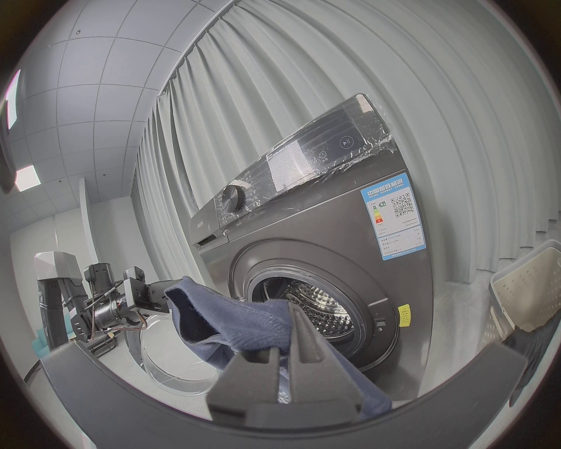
I need the actual distance from point x=381, y=243 to point x=301, y=173, not the on-screen one. Round it. Don't use digits.
Sixteen centimetres
please estimate depth for point x=381, y=243
Round it. Don't use digits.
Twenty centimetres
Which is more close to camera, point x=277, y=204 or point x=310, y=113?
Point x=277, y=204
Estimate how far from the lens point x=241, y=198 is. Round it. Don't use digits.
Thirty centimetres
How much extra distance from the camera does point x=246, y=197 have compared with point x=301, y=173? Round it. Don't use digits.
Seven centimetres
